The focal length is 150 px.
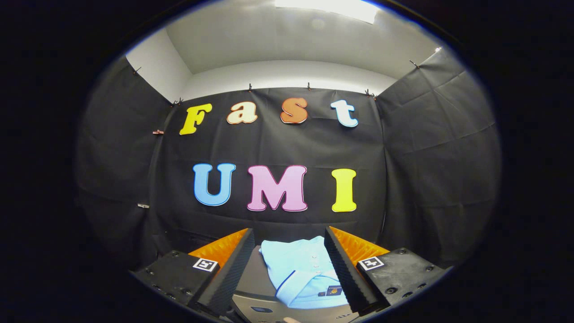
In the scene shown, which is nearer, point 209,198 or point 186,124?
point 209,198

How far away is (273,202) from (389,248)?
85.1cm

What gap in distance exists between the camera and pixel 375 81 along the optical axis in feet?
5.865

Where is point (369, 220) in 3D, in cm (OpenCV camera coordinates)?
(50.8, 39.1, 78.9)

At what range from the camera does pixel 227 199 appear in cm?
82.7

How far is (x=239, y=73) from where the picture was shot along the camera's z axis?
5.695 feet

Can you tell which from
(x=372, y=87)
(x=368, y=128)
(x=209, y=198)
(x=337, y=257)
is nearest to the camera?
(x=337, y=257)

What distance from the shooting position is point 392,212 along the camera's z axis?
73.9 centimetres

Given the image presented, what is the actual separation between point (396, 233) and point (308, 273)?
77.8cm

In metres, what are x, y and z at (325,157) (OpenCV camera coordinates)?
(0.220, -0.074, 0.901)

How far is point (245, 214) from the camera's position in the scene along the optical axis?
0.805 metres

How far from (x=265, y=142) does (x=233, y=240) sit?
0.861 m

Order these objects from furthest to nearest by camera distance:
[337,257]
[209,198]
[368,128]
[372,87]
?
[372,87] → [368,128] → [209,198] → [337,257]

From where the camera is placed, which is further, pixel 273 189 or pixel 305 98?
pixel 305 98

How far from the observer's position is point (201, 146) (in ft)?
3.038

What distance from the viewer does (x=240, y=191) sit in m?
0.842

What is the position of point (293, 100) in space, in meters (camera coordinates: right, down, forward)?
(0.022, -0.585, 1.018)

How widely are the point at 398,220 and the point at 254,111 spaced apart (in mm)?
1313

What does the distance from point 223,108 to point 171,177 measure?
75.2 cm

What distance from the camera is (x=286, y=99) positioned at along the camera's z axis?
1020mm

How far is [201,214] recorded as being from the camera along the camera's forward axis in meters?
0.797

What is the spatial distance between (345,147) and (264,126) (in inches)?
22.19

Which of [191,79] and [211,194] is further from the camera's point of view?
[191,79]
